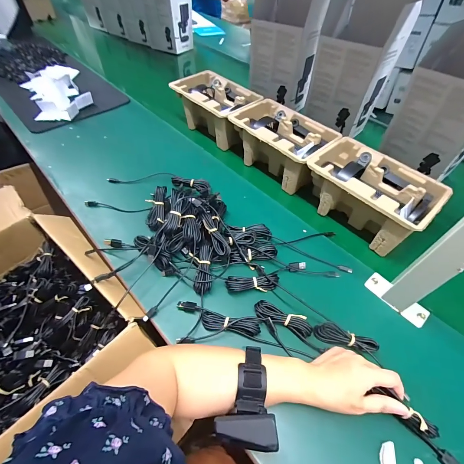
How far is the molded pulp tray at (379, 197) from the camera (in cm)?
52.9
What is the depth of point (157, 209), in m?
0.518
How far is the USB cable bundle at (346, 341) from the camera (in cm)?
39.4
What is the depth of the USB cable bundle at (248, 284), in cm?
44.7
